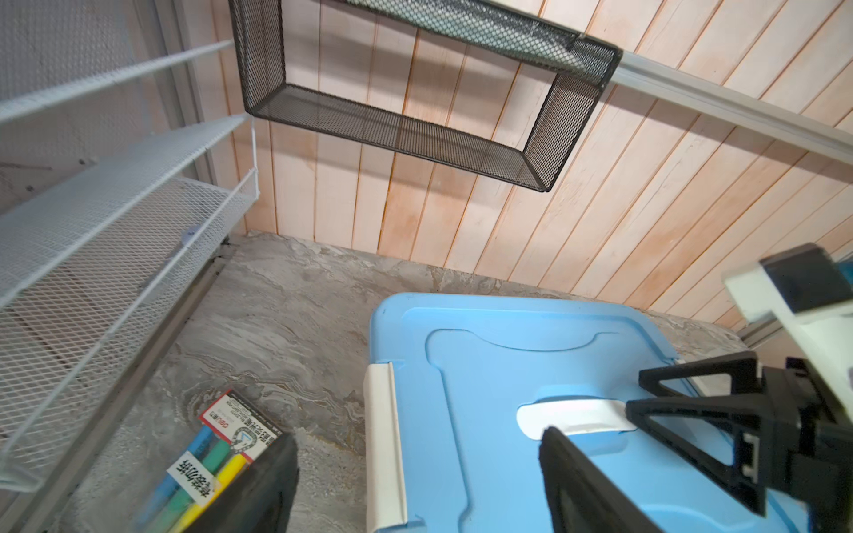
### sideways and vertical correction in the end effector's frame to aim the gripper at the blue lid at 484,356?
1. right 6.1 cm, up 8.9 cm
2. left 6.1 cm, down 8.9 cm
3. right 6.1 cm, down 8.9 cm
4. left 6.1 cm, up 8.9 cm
3.

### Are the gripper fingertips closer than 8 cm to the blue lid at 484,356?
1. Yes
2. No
2.

